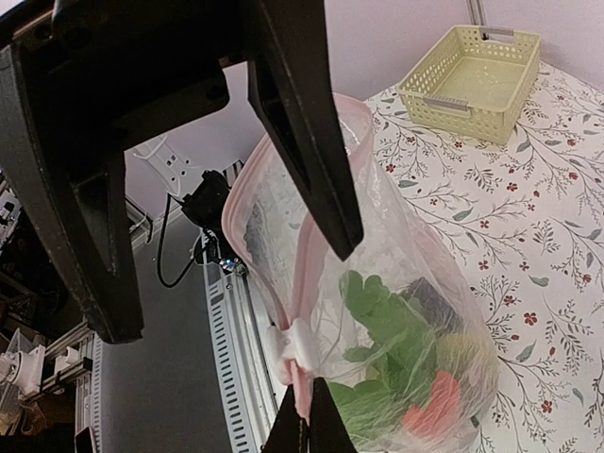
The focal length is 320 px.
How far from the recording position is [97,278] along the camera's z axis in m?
0.060

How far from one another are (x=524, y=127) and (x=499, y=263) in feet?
0.877

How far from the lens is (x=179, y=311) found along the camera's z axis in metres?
0.559

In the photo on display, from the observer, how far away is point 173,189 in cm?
46.7

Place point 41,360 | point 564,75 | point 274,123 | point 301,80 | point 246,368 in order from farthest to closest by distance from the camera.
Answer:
point 41,360 → point 564,75 → point 246,368 → point 274,123 → point 301,80

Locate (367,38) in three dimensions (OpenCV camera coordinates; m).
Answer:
(0.146, -0.424, 0.636)

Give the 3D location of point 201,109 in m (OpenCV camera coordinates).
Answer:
(-0.039, -0.044, 0.113)

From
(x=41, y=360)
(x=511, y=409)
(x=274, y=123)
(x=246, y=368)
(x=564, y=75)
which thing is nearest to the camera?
(x=274, y=123)

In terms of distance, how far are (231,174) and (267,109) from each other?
2.215 feet

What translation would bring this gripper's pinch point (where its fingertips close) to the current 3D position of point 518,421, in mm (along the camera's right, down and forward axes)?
(224, 153, 147)

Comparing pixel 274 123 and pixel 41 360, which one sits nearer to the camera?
pixel 274 123

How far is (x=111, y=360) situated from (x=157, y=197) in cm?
41.0

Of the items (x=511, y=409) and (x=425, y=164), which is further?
(x=425, y=164)

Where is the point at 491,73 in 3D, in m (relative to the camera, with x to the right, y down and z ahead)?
(0.396, -0.320, 0.547)

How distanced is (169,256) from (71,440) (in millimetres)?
546

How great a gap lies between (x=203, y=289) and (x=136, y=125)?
1.642 feet

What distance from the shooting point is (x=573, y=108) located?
1.348 feet

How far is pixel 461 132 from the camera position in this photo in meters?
0.493

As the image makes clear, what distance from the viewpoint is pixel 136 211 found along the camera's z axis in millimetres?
749

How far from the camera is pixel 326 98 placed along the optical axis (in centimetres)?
6.6

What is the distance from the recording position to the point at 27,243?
2912 millimetres

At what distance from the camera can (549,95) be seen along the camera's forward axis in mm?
450

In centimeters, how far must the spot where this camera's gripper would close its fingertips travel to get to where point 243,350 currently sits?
39.2

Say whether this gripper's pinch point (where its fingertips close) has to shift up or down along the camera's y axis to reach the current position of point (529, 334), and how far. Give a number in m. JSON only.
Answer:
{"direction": "down", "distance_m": 0.071}

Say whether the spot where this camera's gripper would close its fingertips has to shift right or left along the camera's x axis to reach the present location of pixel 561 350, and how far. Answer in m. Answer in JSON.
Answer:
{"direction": "right", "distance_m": 0.283}

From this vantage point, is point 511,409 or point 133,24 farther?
point 511,409

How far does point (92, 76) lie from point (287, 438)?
0.358 feet
